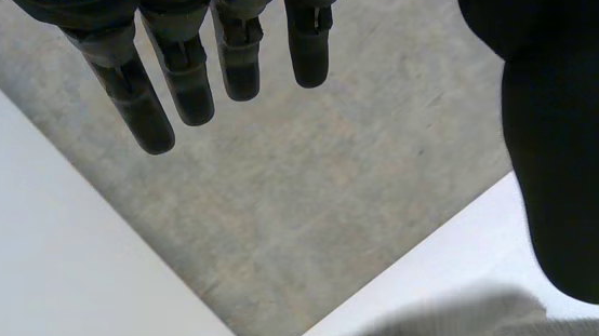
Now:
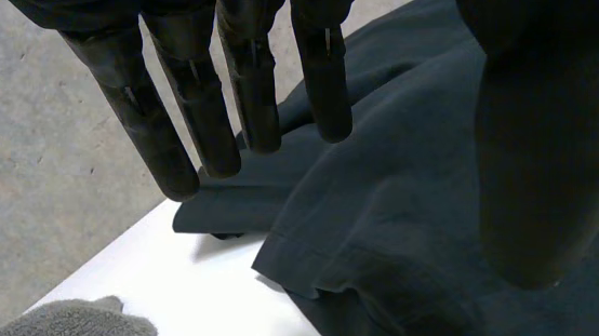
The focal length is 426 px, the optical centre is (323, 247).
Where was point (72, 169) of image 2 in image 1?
[403, 151]
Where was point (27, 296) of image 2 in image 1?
[347, 286]
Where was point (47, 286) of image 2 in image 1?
[365, 277]
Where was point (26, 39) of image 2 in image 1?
[378, 12]
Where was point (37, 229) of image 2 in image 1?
[363, 216]
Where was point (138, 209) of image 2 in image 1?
[462, 196]
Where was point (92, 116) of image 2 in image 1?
[428, 91]
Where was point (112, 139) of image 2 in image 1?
[445, 117]
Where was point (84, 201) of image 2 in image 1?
[410, 187]
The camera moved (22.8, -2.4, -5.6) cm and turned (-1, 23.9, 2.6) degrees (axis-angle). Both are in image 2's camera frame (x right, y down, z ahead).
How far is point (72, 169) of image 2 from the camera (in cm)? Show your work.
In image 1: (403, 151)
Lens distortion: small
Corrected for the turn = (403, 151) rotated by (1, -23.9, -2.6) degrees = (218, 142)
Shift in x = 218 - 72 = 146 px
Pixels from centre = 218 - 323 = -105 px
Depth = (focal length * move right - pixels from centre * move ahead) / shift = (426 * 22.8 - (-105) * (-5.6)) / 146 = (9712.8 - 588) / 146 = 9124.8 / 146 = 62.5 cm
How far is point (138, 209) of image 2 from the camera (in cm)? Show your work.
In image 1: (462, 196)
Lens distortion: small
Corrected for the turn = (462, 196) rotated by (1, -23.9, -2.6) degrees = (277, 189)
Shift in x = 277 - 138 = 139 px
Pixels from centre = 277 - 323 = -46 px
Depth = (focal length * move right - pixels from centre * move ahead) / shift = (426 * 22.8 - (-46) * (-5.6)) / 139 = (9712.8 - 257.6) / 139 = 9455.2 / 139 = 68.0 cm
